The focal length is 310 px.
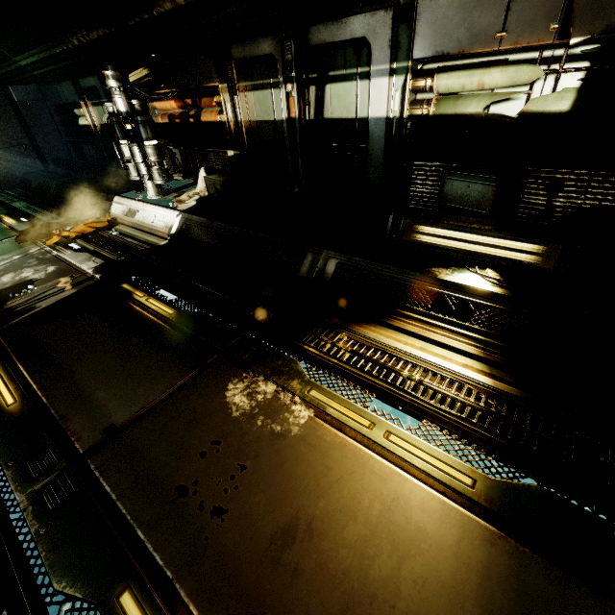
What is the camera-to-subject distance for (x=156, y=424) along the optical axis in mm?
2658

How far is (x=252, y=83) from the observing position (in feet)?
19.1

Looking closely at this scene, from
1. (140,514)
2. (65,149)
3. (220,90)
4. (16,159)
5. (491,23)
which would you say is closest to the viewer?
(140,514)

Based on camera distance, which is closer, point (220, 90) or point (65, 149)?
point (220, 90)

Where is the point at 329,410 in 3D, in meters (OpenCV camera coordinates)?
(0.18, 0.87, 2.60)

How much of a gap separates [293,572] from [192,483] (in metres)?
0.91

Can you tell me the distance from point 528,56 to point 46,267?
7.84 meters

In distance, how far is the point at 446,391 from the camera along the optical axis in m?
2.70

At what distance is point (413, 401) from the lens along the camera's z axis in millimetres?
2627

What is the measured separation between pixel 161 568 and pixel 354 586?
3.71 feet

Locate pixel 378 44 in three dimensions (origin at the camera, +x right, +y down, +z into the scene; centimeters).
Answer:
(98, -365, 427)

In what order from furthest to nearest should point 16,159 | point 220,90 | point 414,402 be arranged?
point 16,159 → point 220,90 → point 414,402

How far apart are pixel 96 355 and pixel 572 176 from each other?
6.03 meters

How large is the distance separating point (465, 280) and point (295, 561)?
2.99m

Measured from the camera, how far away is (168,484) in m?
2.23

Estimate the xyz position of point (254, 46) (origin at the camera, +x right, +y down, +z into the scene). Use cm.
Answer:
(-94, -460, 542)

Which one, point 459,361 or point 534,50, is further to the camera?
point 534,50

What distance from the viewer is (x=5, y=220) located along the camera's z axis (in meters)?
8.07

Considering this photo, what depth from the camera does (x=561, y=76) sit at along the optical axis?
3521 mm

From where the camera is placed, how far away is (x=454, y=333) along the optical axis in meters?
3.26

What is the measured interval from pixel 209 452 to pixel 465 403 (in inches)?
83.9

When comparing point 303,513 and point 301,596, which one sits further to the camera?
point 303,513

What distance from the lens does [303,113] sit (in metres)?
5.36
